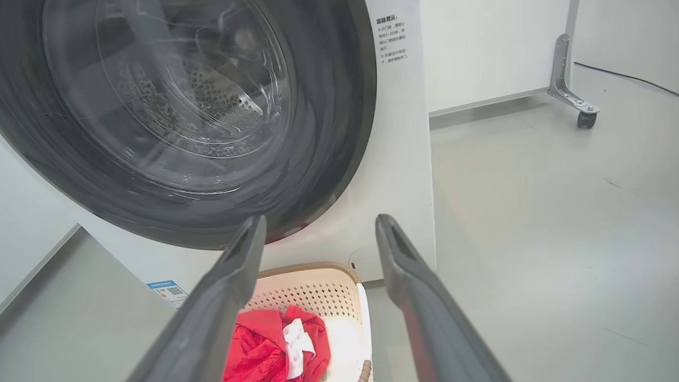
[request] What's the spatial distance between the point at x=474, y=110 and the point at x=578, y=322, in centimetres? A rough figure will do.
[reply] Looks like 94 cm.
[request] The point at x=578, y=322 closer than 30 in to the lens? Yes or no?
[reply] Yes
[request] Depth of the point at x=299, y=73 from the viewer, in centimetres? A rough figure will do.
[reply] Maybe 36 cm.
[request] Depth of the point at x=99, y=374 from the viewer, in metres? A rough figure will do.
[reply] Approximately 0.57 m.
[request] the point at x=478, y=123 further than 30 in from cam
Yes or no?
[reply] Yes
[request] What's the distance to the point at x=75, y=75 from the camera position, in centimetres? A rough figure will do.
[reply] Roughly 36 cm from the viewpoint.
